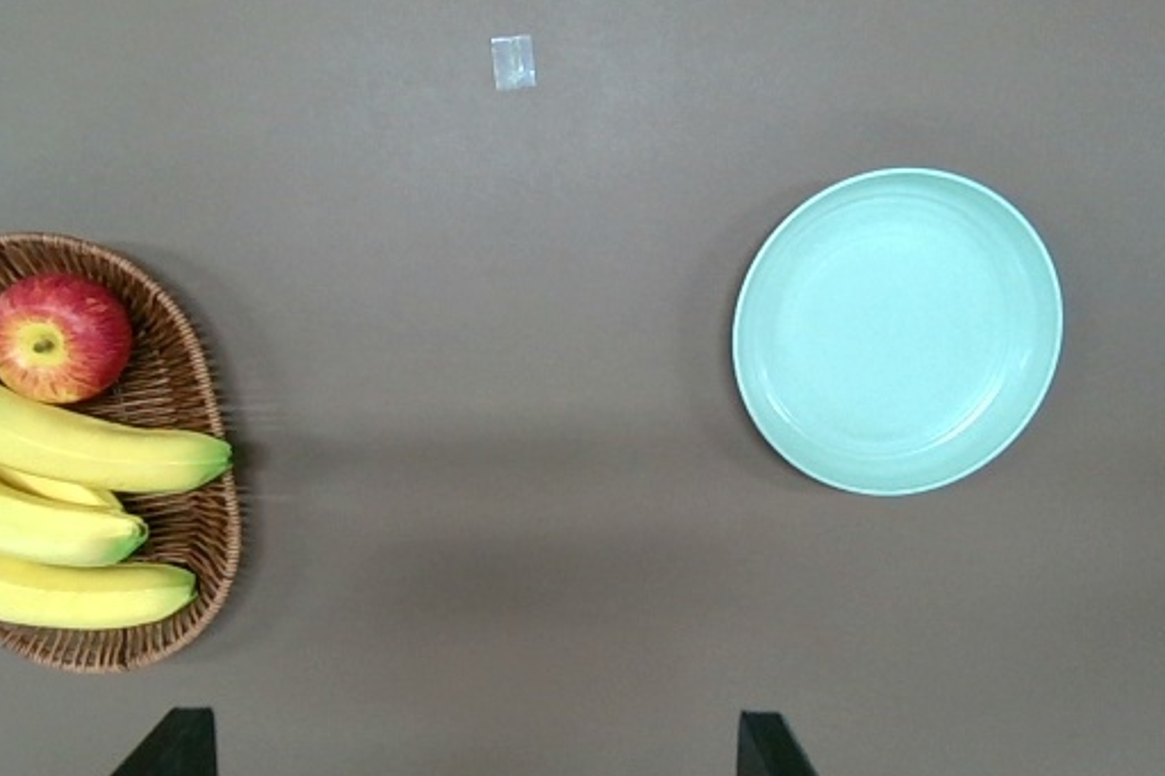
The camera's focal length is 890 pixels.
The brown woven basket at (167, 388) and the mint-green plate at (899, 312) are 45.1 cm apart.
The width across the mint-green plate works out to 19.6 cm.
The estimated depth of the brown woven basket from the camera is 54.0 cm.
